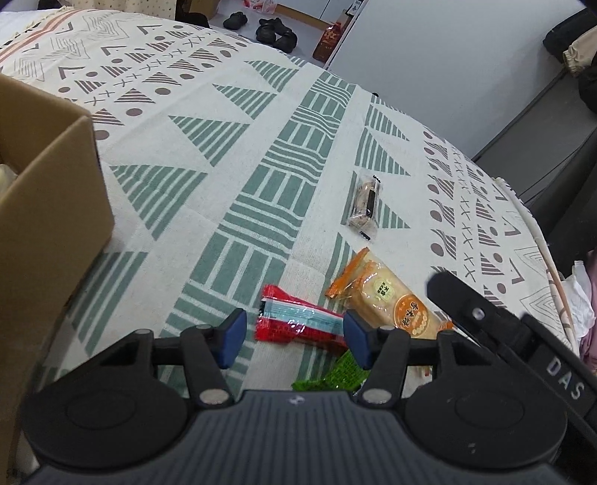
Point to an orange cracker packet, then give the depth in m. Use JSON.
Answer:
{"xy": [388, 298], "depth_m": 0.179}

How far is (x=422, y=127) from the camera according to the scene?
382 mm

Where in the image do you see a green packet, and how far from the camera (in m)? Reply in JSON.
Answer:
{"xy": [335, 373], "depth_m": 0.142}

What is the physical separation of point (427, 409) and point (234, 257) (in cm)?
14.6

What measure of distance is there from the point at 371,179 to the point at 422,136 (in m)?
0.197

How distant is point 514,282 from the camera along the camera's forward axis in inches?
10.98

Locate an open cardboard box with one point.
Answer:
[48, 209]

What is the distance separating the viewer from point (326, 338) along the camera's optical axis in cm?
15.7

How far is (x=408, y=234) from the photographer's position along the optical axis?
0.245 meters

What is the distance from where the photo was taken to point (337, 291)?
7.31 inches

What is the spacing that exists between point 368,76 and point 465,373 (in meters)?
1.434

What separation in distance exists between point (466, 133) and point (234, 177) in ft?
4.785

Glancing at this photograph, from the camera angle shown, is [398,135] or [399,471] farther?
[398,135]

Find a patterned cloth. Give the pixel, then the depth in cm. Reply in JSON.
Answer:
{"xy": [231, 156], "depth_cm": 21.9}

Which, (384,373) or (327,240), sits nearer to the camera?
(384,373)

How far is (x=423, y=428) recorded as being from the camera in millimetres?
45

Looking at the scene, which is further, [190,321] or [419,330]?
[419,330]

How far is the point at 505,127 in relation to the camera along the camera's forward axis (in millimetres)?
1030

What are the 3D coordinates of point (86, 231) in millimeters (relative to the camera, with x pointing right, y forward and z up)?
(-100, 105, 8)

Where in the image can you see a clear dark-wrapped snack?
(363,203)

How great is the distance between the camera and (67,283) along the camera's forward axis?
0.101 metres

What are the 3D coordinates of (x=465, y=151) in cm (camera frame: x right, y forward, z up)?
(93.6, 125.6, 52.8)
